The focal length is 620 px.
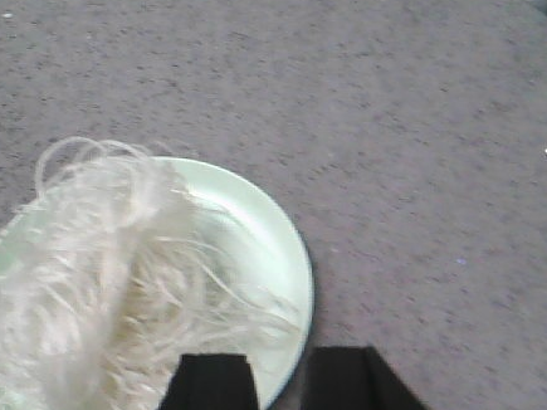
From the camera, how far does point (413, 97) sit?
43.3cm

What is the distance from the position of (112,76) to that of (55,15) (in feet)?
0.246

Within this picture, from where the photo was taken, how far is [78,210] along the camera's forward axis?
0.300m

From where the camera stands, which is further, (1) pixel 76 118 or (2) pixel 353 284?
(1) pixel 76 118

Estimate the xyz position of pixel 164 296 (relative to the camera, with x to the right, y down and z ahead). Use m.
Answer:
(-0.055, 0.046, 0.307)

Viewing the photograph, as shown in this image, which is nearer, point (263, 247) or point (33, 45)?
point (263, 247)

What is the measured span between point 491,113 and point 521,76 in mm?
43

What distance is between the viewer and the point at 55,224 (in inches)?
11.61

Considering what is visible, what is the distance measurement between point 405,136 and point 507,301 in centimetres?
12.5

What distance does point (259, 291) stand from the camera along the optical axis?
1.148 feet

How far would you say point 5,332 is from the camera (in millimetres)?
274

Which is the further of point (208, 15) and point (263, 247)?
point (208, 15)

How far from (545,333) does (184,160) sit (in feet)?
0.752

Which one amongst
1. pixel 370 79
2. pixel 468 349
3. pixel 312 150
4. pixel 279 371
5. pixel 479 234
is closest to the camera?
pixel 279 371

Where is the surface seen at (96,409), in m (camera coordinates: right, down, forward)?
(-0.084, 0.097, 0.291)

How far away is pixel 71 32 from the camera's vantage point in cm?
45.6

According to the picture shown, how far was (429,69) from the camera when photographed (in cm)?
44.7

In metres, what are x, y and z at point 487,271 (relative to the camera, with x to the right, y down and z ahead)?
(0.126, 0.039, 0.366)

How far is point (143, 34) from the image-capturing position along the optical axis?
45.7 centimetres

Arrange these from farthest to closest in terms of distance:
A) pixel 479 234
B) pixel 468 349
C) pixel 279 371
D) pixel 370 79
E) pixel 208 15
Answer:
pixel 208 15, pixel 370 79, pixel 479 234, pixel 468 349, pixel 279 371

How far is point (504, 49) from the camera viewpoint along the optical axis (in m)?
0.459

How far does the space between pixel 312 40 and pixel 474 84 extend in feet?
0.391

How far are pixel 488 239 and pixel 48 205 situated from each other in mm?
263
